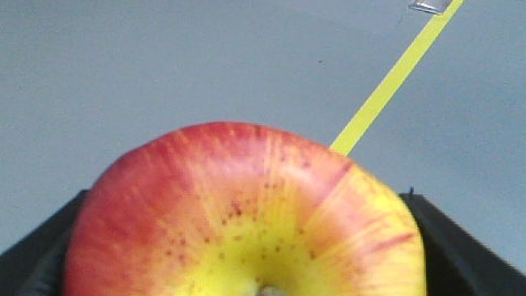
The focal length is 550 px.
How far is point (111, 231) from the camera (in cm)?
9.1
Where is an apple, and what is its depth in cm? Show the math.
Location: (236, 251)
Edge pixels: (68, 249), (422, 249)
Apparent span = 422 − 68 = 354 px
Physical span ≈ 6.1 cm
Distance = focal length × physical span ÷ apparent span = 550 × 6.1 ÷ 354 = 9.5 cm
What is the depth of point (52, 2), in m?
2.297
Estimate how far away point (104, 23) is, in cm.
213.7
